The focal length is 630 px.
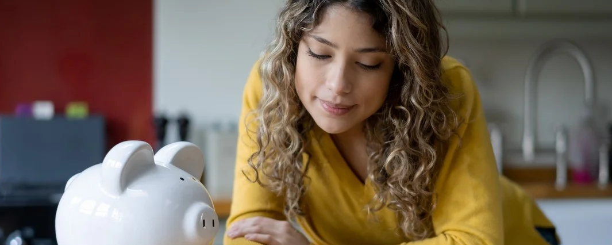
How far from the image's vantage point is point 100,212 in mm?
727

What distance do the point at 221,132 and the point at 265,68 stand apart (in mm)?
1478

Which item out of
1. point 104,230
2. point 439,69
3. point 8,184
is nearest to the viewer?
point 104,230

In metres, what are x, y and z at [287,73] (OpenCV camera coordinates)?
(-0.03, -0.08, 1.07)

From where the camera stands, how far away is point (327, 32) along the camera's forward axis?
968 mm

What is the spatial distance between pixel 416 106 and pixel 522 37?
1689 mm

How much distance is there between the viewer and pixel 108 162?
0.73 meters

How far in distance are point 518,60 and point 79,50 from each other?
6.49 feet

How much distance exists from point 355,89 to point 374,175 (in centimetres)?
22

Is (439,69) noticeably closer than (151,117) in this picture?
Yes

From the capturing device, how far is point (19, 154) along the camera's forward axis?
267cm

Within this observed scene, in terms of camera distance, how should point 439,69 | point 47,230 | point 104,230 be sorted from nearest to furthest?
1. point 104,230
2. point 439,69
3. point 47,230

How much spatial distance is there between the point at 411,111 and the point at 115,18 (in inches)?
82.2

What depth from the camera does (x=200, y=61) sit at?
2.80m

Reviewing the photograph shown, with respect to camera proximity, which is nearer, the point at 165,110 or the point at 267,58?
the point at 267,58

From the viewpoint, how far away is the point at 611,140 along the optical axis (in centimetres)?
283

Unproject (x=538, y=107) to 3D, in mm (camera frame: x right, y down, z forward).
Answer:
(1061, -70, 2882)

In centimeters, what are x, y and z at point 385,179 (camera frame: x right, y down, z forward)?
(14, 10, 112)

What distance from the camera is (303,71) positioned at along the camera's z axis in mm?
1018

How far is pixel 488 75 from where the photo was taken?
2867 mm

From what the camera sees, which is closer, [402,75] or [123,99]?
[402,75]

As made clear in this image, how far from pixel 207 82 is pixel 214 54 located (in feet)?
0.41

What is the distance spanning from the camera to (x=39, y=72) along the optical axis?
282 cm
